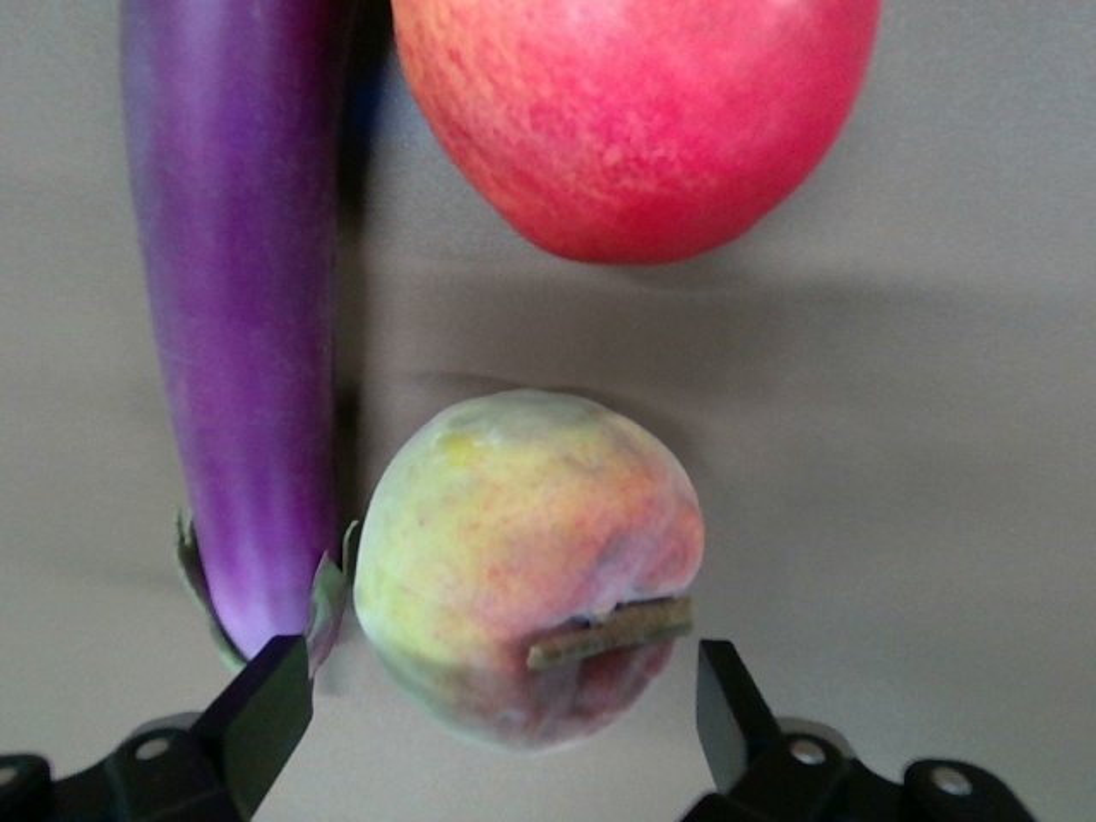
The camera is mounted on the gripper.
On screen, relative to the red apple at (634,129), is the peach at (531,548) up or down? -> Down
Quick one: the peach wider than 5 centimeters? (yes/no) -> Yes
